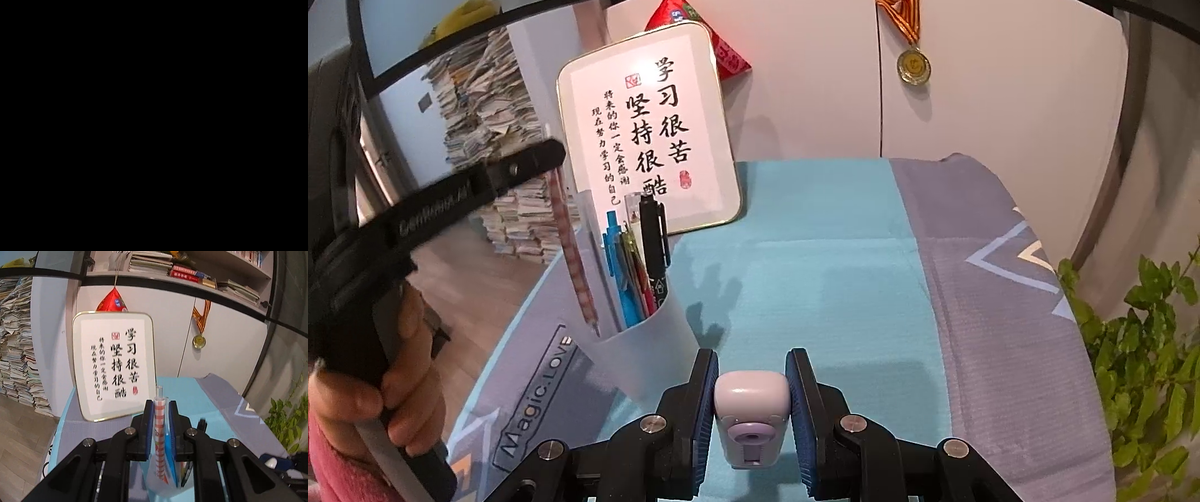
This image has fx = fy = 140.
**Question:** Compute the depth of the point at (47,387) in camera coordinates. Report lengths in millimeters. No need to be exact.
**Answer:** 606 mm.

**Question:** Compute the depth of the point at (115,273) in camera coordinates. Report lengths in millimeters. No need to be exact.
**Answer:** 435 mm.

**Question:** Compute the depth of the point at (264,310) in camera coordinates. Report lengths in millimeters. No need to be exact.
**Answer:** 575 mm.

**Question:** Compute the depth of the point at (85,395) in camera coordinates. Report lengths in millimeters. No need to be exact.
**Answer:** 271 mm.

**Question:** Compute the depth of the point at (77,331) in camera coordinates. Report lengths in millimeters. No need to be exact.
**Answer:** 246 mm.

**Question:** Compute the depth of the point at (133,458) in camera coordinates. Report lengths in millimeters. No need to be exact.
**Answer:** 69 mm.

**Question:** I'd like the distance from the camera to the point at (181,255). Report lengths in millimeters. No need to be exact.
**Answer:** 498 mm or so.

